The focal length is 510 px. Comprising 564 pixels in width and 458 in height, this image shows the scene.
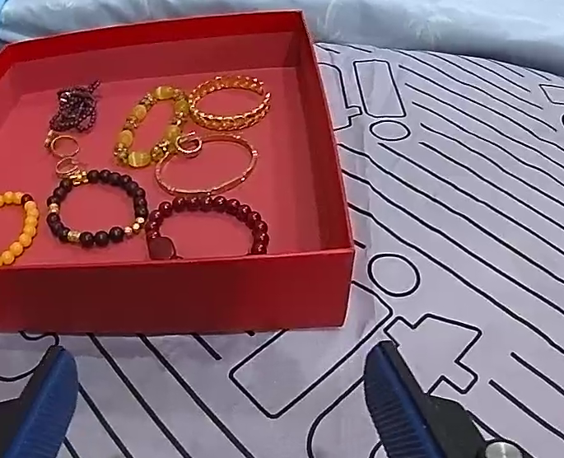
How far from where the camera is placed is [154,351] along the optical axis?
0.697 feet

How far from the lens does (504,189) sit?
28.0 centimetres

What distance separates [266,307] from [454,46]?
1.002ft

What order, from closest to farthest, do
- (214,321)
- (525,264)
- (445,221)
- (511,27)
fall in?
1. (214,321)
2. (525,264)
3. (445,221)
4. (511,27)

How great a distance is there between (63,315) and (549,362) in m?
0.216

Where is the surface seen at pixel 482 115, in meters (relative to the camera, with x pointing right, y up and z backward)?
(0.142, 0.078, -0.332)

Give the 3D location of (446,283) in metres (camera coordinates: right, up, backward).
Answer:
(0.079, -0.026, -0.235)

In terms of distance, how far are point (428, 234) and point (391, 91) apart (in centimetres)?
13.9

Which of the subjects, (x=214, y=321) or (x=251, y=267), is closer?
(x=251, y=267)

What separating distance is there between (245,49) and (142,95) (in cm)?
8.5

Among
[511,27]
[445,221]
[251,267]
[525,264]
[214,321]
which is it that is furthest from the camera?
[511,27]

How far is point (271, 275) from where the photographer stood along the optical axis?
7.43 inches

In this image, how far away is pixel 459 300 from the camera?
0.750 ft

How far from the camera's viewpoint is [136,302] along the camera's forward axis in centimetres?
19.9

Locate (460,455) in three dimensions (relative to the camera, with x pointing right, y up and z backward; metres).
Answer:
(0.031, -0.037, -0.076)

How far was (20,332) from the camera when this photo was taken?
0.714ft

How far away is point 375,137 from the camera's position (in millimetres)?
316

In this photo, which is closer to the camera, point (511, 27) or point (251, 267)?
point (251, 267)

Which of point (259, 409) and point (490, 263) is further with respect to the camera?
point (490, 263)

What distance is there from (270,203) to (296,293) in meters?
0.089

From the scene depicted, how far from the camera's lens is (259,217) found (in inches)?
10.21

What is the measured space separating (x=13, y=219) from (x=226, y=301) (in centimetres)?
15.7

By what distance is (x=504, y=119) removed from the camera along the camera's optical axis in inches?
12.96
